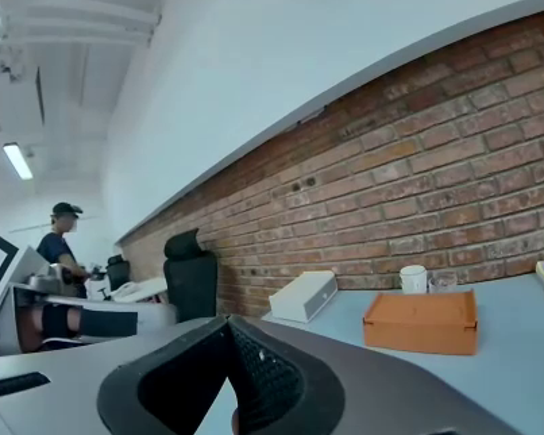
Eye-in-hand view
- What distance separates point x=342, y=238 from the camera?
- 30.1 in
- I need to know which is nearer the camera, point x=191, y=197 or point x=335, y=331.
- point x=335, y=331
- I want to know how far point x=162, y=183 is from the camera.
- 52.9 in
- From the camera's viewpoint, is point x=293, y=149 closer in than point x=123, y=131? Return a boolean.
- true
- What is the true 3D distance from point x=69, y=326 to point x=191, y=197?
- 54.0 in
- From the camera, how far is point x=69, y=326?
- 3.5 in
